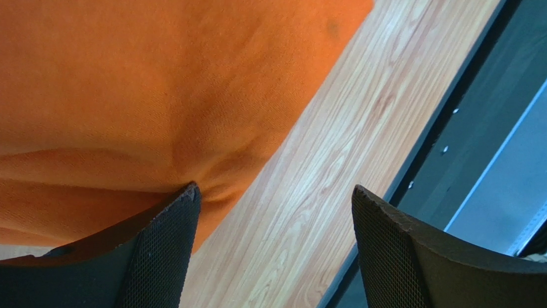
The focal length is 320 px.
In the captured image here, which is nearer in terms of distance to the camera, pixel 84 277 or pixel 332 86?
pixel 84 277

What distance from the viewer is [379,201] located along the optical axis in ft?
0.407

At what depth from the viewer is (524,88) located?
29.2 cm

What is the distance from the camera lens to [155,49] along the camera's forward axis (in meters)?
0.124

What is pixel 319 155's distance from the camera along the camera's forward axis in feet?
0.663

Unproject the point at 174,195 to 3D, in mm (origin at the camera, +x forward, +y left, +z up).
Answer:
(130, 40, -17)

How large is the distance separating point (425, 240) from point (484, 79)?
0.228 m

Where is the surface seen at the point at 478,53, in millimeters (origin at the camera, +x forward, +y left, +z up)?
(236, -153, 75)

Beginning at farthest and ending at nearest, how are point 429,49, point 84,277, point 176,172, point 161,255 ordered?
1. point 429,49
2. point 176,172
3. point 161,255
4. point 84,277

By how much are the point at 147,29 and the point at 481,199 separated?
40.5 centimetres

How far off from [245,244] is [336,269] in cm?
12.0

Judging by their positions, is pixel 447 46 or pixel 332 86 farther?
pixel 447 46

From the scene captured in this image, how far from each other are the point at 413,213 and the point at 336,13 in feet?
0.736

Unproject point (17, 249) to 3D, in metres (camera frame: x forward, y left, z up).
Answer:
(0.136, 0.108, -0.040)

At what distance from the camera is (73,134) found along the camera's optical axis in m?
0.121

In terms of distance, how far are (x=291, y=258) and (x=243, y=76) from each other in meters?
0.154

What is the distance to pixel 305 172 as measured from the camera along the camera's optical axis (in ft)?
0.668

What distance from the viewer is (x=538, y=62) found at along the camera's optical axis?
0.923ft

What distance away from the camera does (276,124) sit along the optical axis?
6.54 inches

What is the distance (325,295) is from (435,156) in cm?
16.4

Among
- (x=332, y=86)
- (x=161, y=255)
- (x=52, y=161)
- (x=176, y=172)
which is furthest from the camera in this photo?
(x=332, y=86)

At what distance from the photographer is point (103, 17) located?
11.0 cm

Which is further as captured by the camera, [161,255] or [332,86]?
[332,86]
